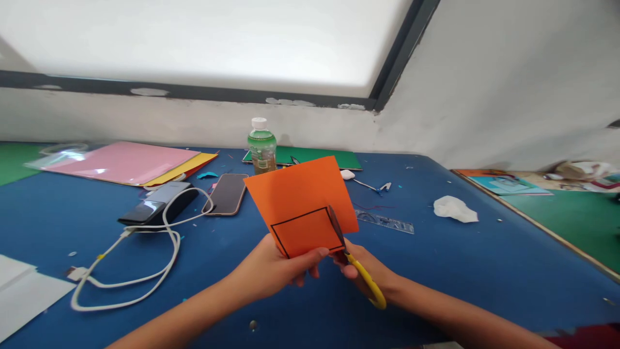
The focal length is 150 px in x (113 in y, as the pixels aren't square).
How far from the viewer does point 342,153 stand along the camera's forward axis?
1.994 feet

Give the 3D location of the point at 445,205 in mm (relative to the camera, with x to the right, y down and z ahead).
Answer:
(379, 103, 406)

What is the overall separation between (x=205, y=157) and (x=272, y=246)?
1.595 ft

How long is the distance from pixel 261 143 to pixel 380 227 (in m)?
0.37

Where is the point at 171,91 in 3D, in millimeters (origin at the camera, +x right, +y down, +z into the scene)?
(-384, -328, 448)

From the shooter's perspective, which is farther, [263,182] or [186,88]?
[186,88]

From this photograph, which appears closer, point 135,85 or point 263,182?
point 263,182

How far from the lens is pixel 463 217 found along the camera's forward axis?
1.285 ft

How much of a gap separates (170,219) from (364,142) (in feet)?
2.27

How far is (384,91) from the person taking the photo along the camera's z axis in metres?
0.48

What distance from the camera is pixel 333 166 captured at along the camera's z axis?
0.571 ft

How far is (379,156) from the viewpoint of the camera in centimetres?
63.6

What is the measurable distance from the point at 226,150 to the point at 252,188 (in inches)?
19.66

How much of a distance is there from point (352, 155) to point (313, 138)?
18.1 centimetres

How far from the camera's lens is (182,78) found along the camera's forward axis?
1.393 feet

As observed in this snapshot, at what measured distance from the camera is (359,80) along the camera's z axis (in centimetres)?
47.9

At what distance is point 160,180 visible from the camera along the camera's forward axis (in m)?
0.40

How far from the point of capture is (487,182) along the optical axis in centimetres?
79.8

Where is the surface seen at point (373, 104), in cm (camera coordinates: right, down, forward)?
(23.9, -32.0, 51.8)

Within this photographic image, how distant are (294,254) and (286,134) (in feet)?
1.78
